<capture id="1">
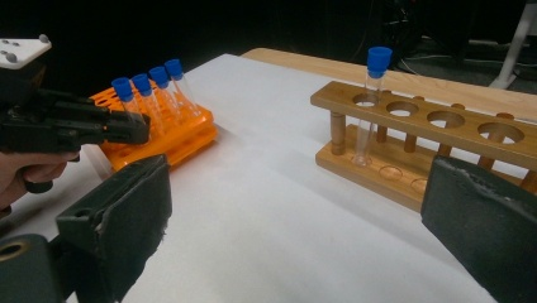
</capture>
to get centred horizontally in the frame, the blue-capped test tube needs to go right.
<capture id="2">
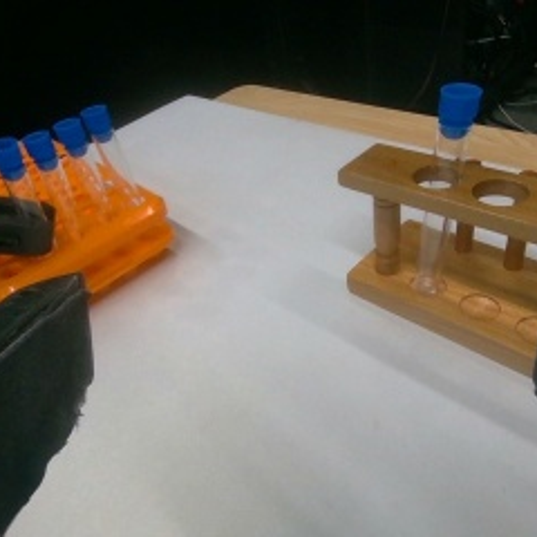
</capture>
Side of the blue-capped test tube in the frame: left.
